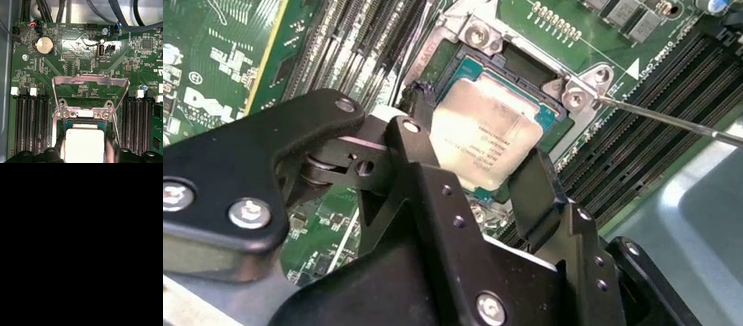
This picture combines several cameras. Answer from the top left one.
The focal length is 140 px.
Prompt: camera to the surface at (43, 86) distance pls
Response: 16.0 centimeters

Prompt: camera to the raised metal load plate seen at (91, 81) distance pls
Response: 16.2 centimeters

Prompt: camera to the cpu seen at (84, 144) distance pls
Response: 14.0 centimeters

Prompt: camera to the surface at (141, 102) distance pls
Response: 15.2 centimeters

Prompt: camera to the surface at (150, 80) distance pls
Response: 16.5 centimeters

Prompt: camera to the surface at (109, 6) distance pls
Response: 18.1 centimeters

